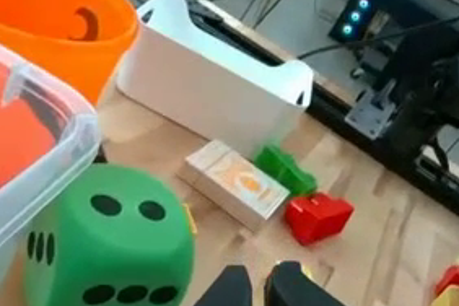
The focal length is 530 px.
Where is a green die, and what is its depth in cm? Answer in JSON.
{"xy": [109, 266], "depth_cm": 26.6}
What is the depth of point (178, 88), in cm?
53.0
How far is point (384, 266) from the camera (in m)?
0.52
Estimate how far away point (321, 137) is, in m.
0.69
